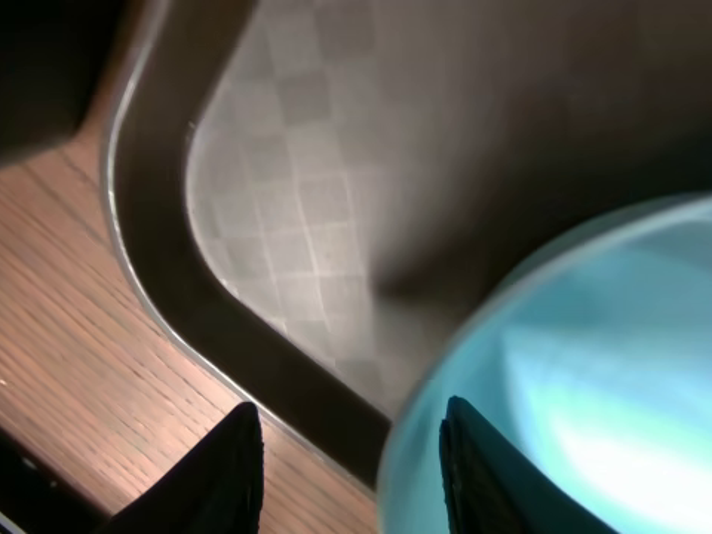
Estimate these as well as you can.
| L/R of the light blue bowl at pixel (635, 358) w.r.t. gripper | Right. |
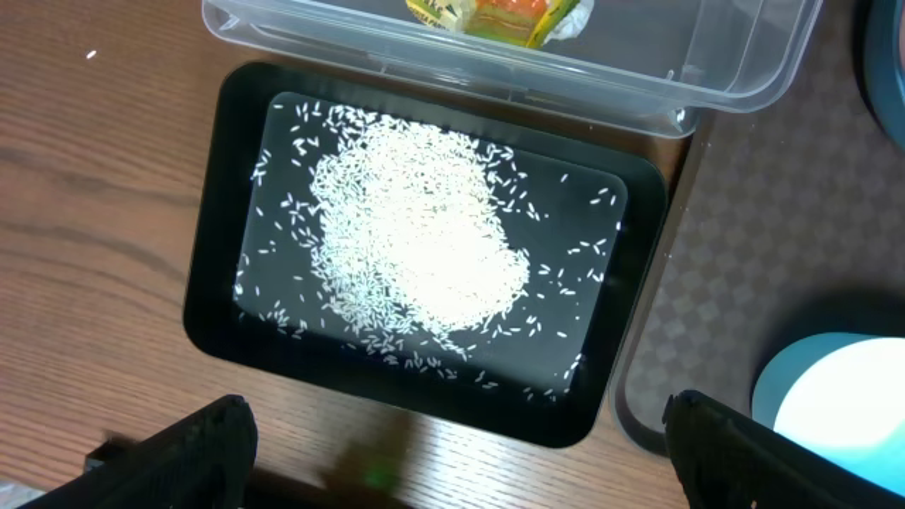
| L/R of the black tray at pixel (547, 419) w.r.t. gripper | Right. |
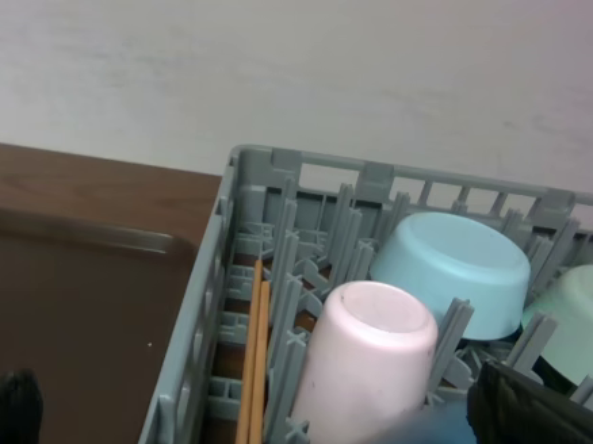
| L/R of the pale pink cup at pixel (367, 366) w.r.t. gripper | Right. |
